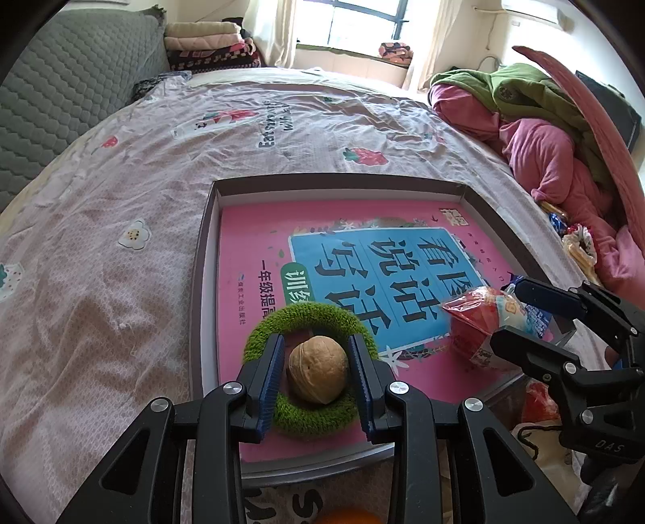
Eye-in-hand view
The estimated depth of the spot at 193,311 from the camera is 4.8 inches.
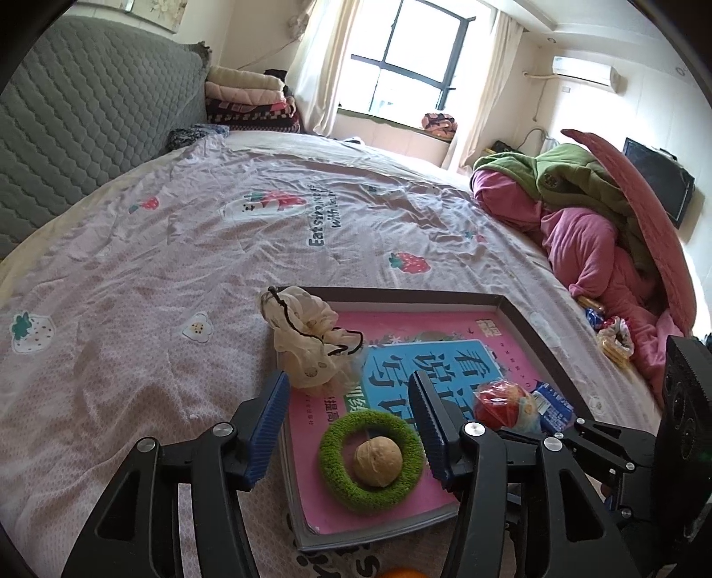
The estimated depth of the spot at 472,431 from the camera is 2.9 inches.
